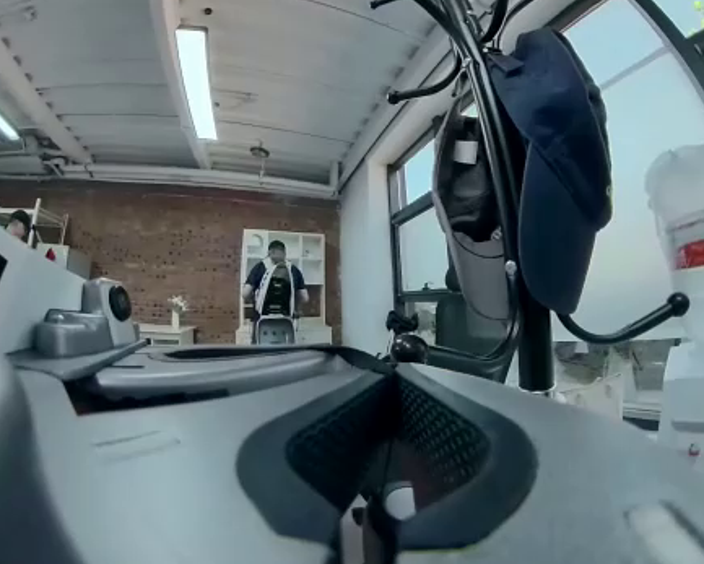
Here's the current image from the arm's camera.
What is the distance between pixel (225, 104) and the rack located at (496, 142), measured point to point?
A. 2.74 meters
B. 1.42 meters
A. 2.74 meters
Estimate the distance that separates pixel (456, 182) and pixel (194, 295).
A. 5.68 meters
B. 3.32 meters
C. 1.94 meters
B. 3.32 meters
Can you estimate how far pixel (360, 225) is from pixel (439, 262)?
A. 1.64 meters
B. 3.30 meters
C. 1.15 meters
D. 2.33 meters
C. 1.15 meters
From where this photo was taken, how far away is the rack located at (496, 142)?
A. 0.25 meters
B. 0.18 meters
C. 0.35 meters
B. 0.18 meters
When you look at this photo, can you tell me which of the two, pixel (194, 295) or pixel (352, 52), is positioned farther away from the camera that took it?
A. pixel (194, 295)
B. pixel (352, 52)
A. pixel (194, 295)
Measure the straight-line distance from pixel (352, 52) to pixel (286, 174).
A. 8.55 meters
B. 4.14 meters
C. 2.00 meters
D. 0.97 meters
C. 2.00 meters
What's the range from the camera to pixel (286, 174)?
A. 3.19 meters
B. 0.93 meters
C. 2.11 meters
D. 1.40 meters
A. 3.19 meters
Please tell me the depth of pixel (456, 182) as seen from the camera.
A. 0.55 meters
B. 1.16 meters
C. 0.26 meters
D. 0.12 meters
C. 0.26 meters
